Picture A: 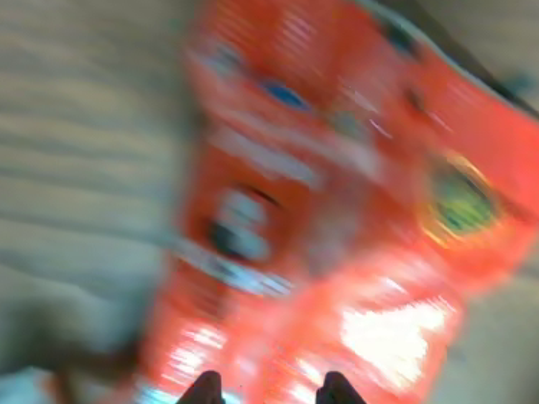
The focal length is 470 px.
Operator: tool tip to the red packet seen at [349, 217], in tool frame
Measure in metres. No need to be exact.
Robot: right by 0.03 metres / up by 0.02 metres / forward by 0.05 metres
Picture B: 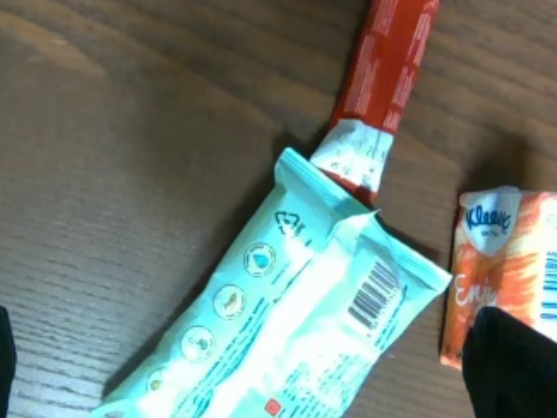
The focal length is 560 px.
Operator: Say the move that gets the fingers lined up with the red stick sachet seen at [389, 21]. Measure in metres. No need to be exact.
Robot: right by 0.07 metres / up by 0.01 metres
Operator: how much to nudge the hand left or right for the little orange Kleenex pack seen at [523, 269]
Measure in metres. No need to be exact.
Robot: right by 0.10 metres
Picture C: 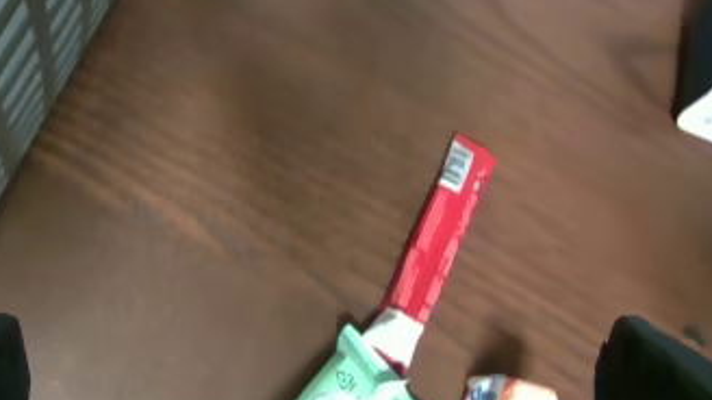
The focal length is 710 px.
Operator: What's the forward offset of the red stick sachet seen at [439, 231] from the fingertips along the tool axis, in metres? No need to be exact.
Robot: about 0.28 metres
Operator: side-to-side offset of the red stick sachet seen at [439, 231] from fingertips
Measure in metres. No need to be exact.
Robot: right by 0.08 metres
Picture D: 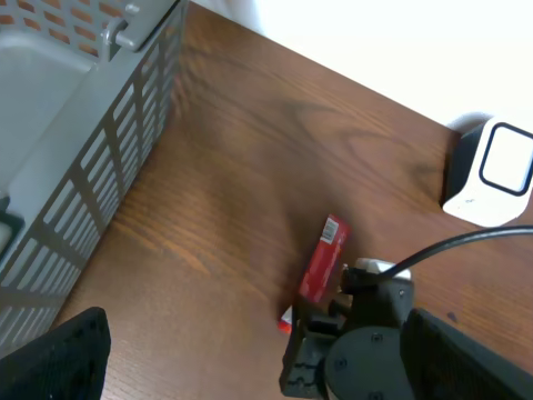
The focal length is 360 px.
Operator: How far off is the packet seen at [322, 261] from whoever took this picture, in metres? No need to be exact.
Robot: about 0.43 metres
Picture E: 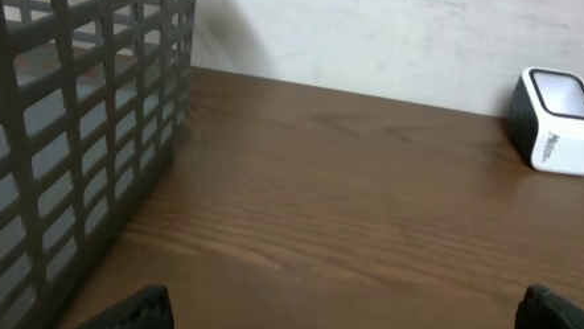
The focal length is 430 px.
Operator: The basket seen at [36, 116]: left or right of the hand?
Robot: left
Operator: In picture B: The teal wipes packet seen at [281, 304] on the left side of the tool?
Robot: no
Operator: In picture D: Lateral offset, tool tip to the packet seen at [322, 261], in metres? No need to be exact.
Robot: right by 0.08 metres
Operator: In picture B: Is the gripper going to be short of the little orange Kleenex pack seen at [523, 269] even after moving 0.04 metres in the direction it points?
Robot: yes
